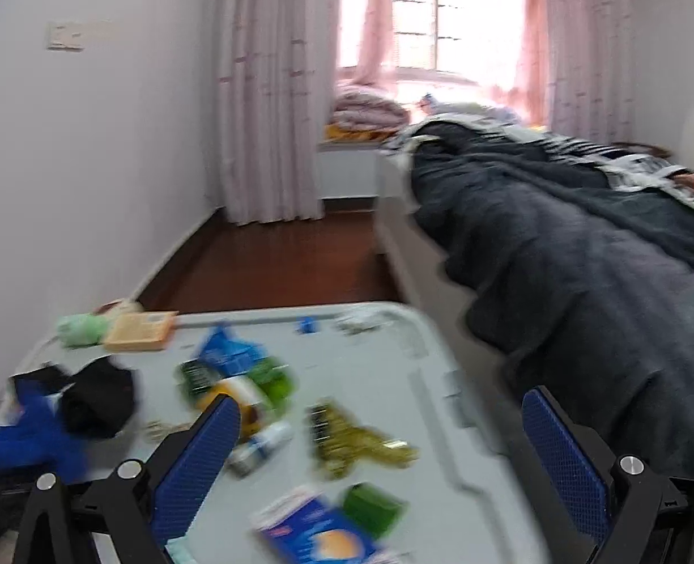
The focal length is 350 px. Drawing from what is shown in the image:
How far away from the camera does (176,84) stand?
1.337m

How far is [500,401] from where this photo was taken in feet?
1.139

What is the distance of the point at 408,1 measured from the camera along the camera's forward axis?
6.850ft

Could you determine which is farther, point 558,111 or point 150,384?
point 558,111

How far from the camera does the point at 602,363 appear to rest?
213 millimetres

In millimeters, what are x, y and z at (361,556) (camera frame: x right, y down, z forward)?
(5, 172, 170)

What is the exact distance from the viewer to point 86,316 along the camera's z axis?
16.42 inches

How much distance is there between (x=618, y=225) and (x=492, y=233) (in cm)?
19.1

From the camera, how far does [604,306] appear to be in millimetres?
232

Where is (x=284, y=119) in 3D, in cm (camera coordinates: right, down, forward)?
(-36.1, -90.0, 177.4)

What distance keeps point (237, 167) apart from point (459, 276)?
5.682 ft

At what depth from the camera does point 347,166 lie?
81.24 inches

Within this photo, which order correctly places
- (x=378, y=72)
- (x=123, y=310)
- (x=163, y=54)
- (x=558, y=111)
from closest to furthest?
(x=123, y=310) < (x=163, y=54) < (x=558, y=111) < (x=378, y=72)

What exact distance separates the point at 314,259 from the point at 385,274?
0.349 meters

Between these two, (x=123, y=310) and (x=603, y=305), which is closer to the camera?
(x=603, y=305)

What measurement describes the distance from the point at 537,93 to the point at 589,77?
629 mm

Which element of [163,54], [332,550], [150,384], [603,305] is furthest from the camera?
[163,54]

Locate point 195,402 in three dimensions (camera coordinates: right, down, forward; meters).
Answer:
(-0.165, 0.126, 0.334)

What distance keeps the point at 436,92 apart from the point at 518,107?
915 millimetres

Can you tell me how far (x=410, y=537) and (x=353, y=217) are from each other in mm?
1991

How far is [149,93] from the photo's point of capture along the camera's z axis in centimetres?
111.2

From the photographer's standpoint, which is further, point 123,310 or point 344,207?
point 344,207

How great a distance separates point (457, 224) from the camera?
0.497 metres
